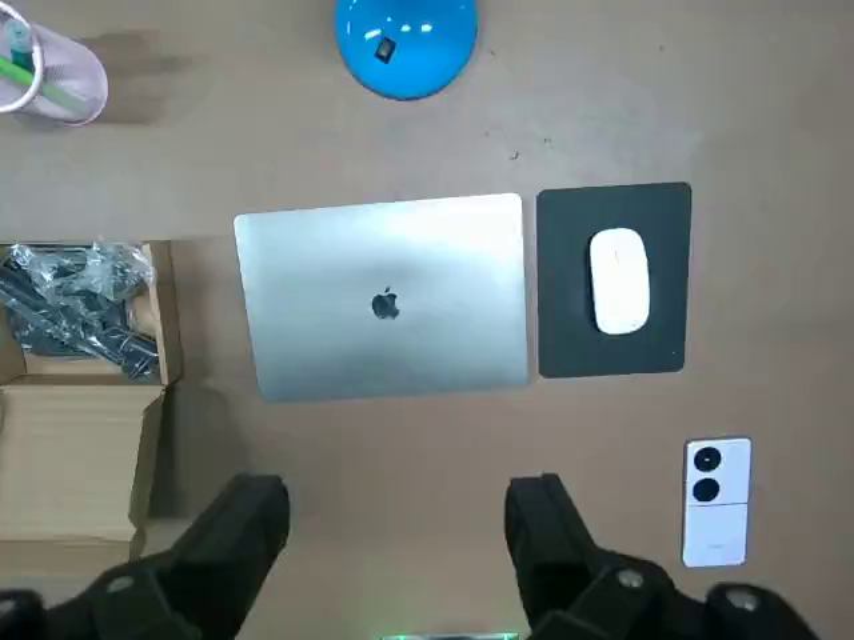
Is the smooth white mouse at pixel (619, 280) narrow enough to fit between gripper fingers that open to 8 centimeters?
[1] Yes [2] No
1
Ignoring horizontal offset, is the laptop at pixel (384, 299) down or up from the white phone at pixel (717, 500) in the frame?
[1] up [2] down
1
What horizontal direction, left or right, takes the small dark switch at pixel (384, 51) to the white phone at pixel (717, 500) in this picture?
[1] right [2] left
1
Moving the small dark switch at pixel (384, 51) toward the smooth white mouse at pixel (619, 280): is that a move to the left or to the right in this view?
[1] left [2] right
2
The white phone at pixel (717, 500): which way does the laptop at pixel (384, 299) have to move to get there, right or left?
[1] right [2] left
1
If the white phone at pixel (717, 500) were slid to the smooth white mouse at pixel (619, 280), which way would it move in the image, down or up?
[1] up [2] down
1
